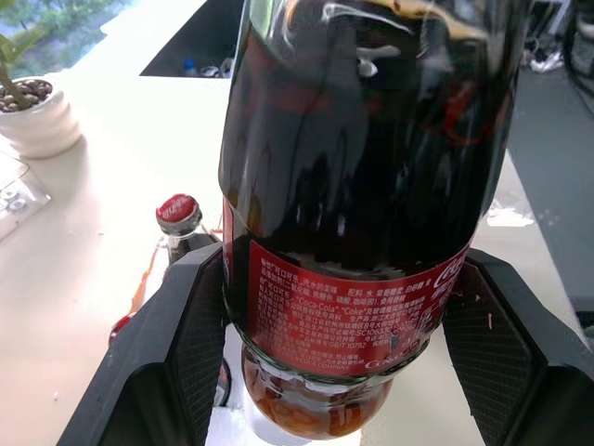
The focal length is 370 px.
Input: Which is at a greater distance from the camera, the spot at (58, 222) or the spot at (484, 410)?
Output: the spot at (58, 222)
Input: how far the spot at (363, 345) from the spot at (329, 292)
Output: 1.5 cm
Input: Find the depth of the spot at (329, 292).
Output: 6.1 cm
